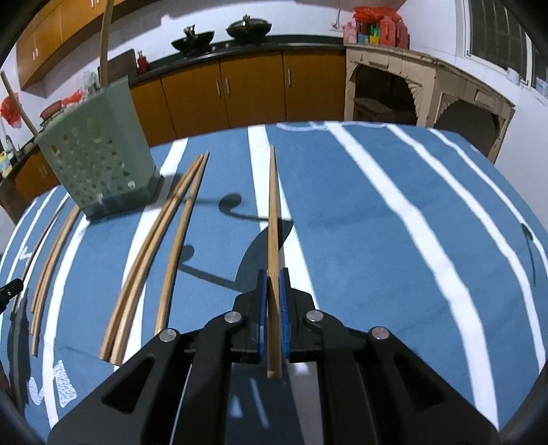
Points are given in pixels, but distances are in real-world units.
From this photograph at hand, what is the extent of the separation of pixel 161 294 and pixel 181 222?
0.074 meters

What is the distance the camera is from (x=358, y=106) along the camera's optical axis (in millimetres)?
1025

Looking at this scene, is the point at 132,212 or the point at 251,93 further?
the point at 251,93

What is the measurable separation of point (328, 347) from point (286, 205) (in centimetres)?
15.0

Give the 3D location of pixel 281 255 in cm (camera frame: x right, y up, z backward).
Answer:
(0.6, -2.6, -16.1)

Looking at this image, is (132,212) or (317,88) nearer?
(132,212)

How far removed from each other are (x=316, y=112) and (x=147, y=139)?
3.913 feet

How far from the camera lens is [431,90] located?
1.504 feet

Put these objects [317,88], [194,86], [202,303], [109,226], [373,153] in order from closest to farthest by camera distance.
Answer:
[202,303] → [109,226] → [373,153] → [194,86] → [317,88]

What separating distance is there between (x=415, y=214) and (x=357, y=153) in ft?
0.398

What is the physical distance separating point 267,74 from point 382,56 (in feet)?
2.272

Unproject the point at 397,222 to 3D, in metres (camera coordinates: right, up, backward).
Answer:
(0.117, 0.000, -0.175)

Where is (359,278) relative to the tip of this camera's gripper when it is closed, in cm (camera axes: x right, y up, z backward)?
(6.2, -0.5, -1.3)

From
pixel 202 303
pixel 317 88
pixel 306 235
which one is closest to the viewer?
pixel 202 303

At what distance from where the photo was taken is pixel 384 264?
14.8 cm

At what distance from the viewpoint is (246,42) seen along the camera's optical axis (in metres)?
1.051

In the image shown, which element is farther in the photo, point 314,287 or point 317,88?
point 317,88

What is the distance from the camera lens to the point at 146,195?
8.29 inches

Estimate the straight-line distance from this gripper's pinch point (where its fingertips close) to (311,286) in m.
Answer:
0.030

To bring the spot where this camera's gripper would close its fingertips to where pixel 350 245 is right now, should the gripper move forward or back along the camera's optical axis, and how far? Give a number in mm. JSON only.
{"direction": "forward", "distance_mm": 34}

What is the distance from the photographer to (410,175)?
0.226 m

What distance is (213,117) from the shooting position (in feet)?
3.995

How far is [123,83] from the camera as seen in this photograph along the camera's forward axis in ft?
0.441

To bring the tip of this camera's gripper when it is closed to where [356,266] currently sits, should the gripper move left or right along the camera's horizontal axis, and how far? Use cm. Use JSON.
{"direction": "right", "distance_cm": 6.1}

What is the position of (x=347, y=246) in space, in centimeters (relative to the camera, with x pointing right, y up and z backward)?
(6.0, -1.9, -16.3)

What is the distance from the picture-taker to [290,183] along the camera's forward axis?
222mm

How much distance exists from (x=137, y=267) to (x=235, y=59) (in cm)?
127.6
